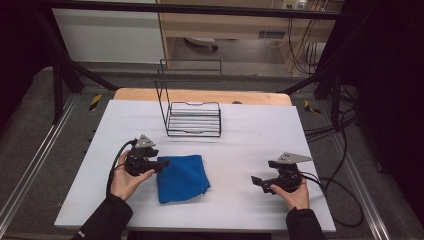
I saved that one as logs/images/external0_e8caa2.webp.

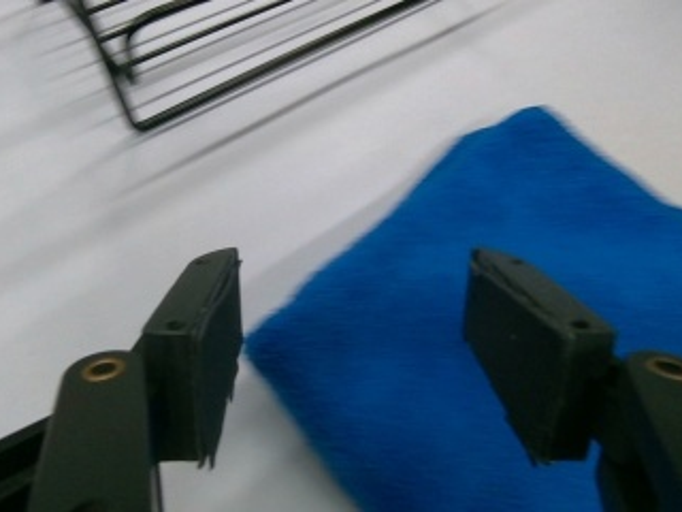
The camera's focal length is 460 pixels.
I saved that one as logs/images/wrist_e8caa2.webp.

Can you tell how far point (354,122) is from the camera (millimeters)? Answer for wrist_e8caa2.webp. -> 207
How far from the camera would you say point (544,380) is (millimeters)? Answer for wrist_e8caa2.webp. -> 75
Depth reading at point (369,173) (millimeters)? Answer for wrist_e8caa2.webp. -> 194
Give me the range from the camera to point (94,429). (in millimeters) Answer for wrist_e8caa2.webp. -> 53
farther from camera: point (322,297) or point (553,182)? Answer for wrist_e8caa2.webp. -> point (553,182)
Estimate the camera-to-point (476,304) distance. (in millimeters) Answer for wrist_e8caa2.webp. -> 97
